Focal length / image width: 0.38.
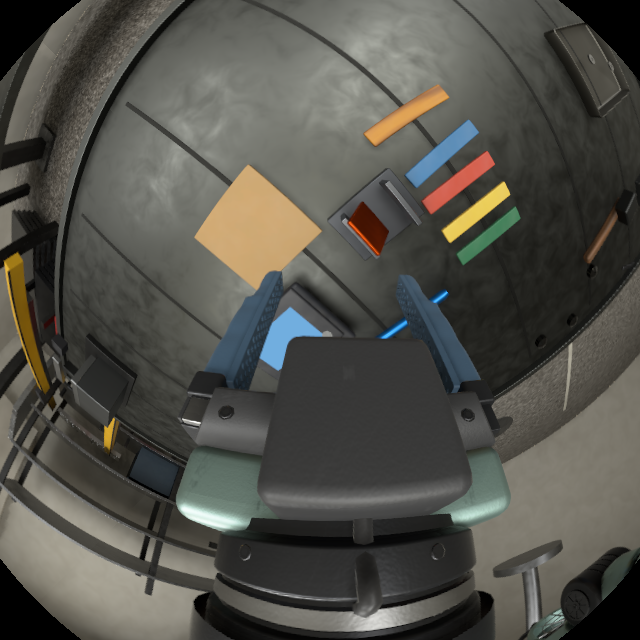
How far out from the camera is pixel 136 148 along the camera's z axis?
300 mm

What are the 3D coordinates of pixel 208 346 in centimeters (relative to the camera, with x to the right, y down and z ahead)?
(-29.5, 7.0, 58.6)

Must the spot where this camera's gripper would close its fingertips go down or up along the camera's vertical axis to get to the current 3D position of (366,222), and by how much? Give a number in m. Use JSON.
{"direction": "up", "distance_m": 0.125}

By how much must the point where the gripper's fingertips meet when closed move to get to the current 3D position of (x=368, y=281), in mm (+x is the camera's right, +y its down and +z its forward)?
(82, -50, 299)

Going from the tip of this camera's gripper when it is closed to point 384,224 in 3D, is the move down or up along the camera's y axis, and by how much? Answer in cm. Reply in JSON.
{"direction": "up", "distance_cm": 13.6}

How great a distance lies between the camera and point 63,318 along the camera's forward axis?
1.880 feet

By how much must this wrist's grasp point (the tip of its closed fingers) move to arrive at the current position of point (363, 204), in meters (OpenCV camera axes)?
(0.056, -0.161, 0.188)

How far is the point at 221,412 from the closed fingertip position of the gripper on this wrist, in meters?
0.126

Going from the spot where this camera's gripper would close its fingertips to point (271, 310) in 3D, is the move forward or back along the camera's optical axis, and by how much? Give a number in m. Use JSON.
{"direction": "back", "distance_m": 0.030}

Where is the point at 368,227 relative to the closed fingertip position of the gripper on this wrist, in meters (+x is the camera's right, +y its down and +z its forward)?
(0.060, -0.116, 0.180)

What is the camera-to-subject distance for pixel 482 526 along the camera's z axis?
2817mm

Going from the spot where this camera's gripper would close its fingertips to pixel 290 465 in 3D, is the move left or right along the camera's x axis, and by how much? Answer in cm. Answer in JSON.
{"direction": "left", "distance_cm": 1.8}

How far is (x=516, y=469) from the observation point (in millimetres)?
3149

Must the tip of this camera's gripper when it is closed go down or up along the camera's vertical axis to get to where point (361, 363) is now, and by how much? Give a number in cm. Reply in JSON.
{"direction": "down", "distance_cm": 3.4}

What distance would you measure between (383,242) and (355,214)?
65 millimetres

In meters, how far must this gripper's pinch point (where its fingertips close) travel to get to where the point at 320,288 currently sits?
0.316

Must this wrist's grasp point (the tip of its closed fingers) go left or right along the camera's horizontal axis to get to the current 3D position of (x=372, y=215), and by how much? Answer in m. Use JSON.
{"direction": "right", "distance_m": 0.072}

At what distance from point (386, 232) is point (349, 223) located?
8.6cm

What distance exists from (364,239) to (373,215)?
6.3 centimetres

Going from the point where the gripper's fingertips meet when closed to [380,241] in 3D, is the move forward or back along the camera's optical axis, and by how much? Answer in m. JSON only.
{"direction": "forward", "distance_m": 0.191}
